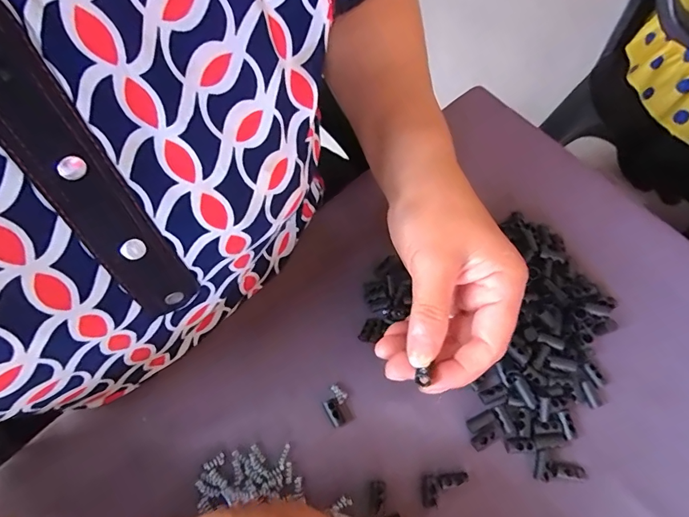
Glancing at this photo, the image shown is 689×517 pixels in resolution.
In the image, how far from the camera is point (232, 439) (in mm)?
291

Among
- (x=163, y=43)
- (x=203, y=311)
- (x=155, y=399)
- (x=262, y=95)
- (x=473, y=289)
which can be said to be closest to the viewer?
(x=163, y=43)

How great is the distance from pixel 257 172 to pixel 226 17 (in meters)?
0.067

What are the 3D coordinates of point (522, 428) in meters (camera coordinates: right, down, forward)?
(0.119, 0.113, 0.287)

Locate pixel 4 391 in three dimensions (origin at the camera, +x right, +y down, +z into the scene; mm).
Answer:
(-154, 60, 195)

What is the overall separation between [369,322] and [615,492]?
0.622ft

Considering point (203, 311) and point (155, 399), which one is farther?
point (155, 399)

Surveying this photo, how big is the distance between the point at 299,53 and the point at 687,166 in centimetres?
69.7

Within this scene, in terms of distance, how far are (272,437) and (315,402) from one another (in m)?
0.036

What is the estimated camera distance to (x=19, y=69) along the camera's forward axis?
0.486 ft

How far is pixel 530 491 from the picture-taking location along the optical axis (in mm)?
276

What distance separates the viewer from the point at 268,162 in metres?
0.218

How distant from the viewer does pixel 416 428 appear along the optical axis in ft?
0.950

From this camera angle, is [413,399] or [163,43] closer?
[163,43]

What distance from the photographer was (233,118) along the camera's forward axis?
8.00 inches

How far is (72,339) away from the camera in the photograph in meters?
0.201

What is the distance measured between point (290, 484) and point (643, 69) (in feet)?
2.230

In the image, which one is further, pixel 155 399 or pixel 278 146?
pixel 155 399

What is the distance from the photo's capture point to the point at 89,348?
214 mm

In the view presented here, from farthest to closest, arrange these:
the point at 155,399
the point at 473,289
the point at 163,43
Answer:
1. the point at 155,399
2. the point at 473,289
3. the point at 163,43

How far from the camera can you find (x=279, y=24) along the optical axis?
207 mm

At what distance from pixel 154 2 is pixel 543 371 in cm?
30.2

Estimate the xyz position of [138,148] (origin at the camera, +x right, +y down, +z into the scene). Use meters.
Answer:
(-0.090, -0.048, 0.189)
